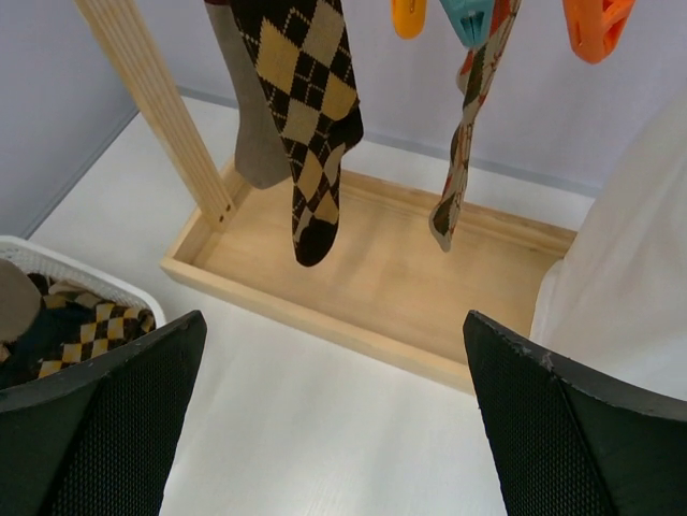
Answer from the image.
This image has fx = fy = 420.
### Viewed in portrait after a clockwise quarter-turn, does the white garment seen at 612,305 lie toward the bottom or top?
bottom

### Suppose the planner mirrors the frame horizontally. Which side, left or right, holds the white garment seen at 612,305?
left

